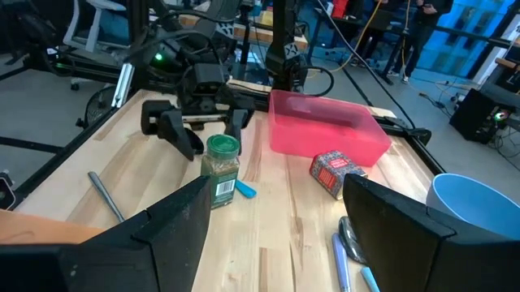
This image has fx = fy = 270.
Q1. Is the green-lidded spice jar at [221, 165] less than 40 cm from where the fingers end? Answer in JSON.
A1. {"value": true}

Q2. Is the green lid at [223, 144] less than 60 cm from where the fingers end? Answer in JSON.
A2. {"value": true}

